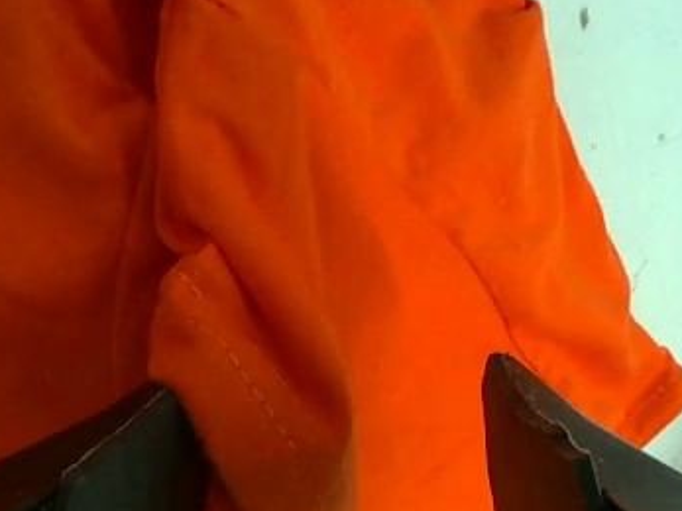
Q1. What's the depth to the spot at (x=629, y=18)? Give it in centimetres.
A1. 27.9 cm

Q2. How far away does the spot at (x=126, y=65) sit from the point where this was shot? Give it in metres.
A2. 0.139 m

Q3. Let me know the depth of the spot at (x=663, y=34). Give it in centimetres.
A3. 29.8 cm

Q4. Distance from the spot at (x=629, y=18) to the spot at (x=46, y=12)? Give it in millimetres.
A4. 221 mm

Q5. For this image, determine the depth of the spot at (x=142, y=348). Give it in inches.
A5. 5.5 in

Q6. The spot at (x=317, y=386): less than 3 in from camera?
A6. no

